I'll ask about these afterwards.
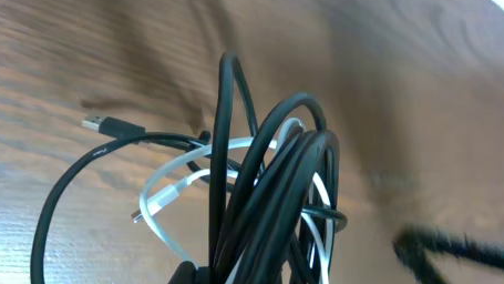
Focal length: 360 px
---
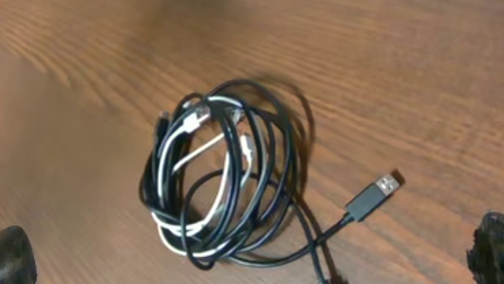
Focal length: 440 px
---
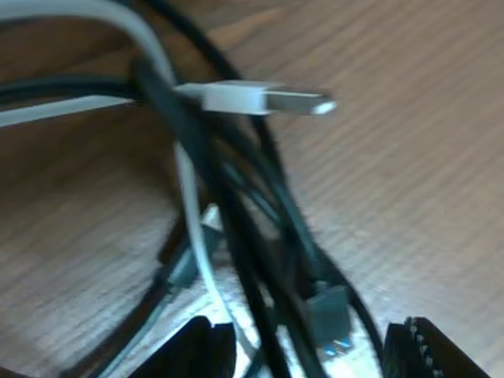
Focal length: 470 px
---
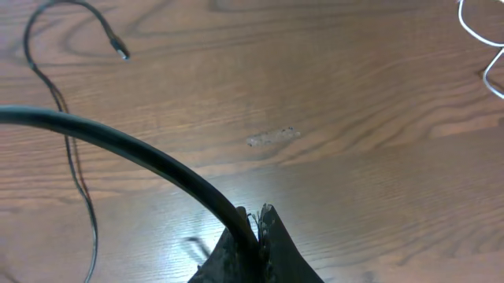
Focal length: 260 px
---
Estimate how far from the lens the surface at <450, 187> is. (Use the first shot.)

54.8 centimetres

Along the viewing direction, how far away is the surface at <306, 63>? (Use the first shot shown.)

36.8 centimetres

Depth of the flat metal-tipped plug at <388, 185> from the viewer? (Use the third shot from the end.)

31.3 centimetres

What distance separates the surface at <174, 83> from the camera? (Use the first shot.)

28.4 centimetres

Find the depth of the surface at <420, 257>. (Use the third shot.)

16.9 centimetres

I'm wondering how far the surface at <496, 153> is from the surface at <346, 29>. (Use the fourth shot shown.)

28.4 centimetres

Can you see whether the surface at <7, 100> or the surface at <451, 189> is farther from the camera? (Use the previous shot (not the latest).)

the surface at <451, 189>

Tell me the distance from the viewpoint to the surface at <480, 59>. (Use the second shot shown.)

31.4 centimetres

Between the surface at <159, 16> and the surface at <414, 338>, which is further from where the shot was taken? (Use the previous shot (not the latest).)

the surface at <159, 16>

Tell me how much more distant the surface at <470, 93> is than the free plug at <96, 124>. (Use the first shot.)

32.0 centimetres

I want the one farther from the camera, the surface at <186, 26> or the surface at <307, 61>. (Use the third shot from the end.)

the surface at <186, 26>

